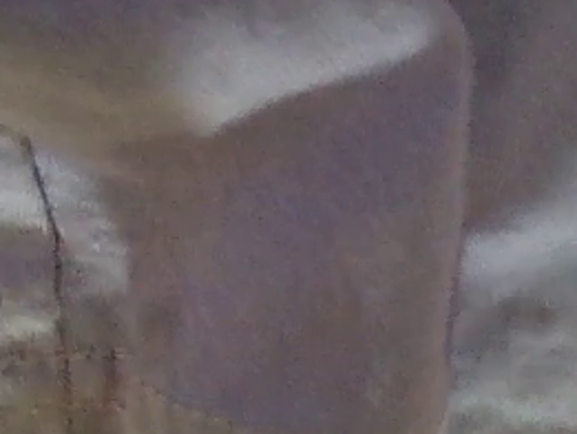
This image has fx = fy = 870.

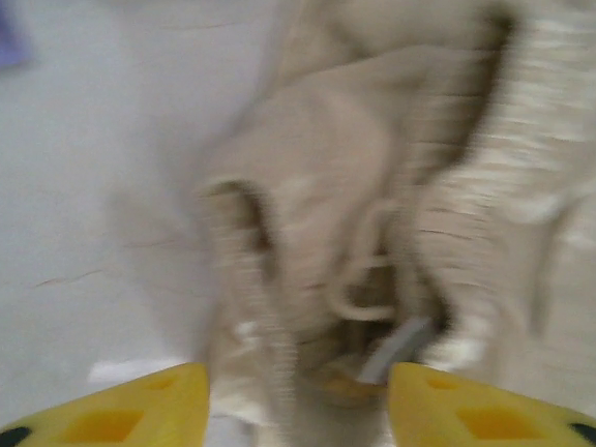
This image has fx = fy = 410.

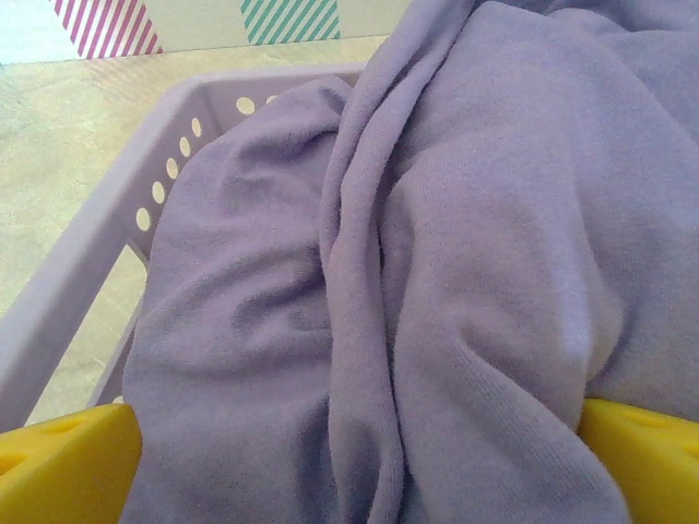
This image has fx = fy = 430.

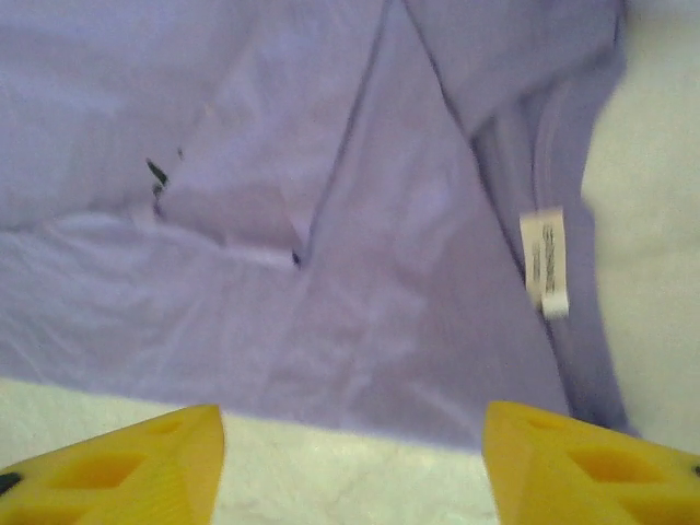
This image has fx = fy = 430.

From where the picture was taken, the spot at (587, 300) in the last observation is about 185 millimeters away.
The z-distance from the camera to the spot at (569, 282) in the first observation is 88 millimeters.
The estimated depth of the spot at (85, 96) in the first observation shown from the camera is 75 millimeters.
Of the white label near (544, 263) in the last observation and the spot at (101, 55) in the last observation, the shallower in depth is the white label near (544, 263) in the last observation.
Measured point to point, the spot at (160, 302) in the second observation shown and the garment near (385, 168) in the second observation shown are 123 millimeters apart.
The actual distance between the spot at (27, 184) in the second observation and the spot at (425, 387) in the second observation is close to 175 millimeters.
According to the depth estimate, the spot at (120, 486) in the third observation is 88 millimeters from the camera.
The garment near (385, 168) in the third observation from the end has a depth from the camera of 166 millimeters.
